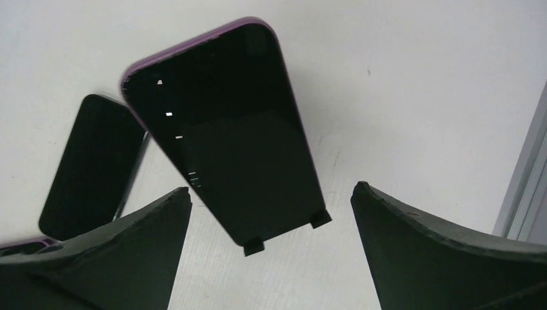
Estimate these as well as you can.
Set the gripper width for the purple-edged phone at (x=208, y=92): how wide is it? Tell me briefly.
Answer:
For the purple-edged phone at (x=208, y=92), the width is 6.9 cm.
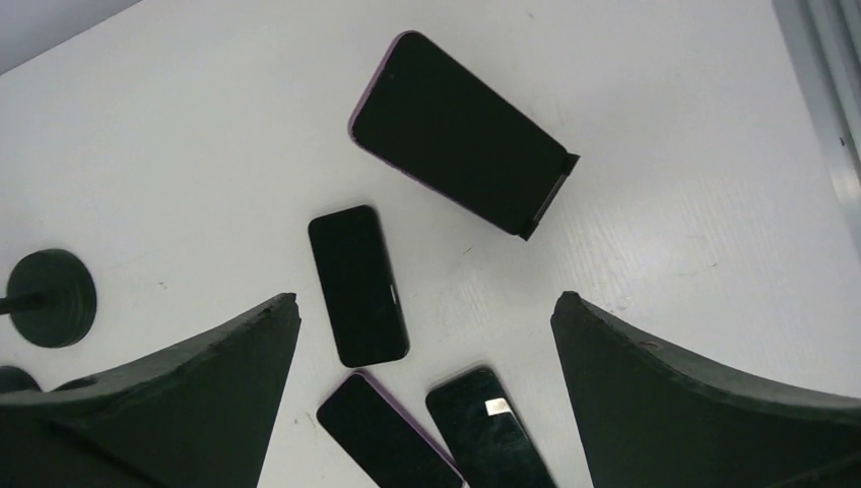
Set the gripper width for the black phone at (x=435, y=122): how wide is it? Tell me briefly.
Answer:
For the black phone at (x=435, y=122), the width is 7.0 cm.
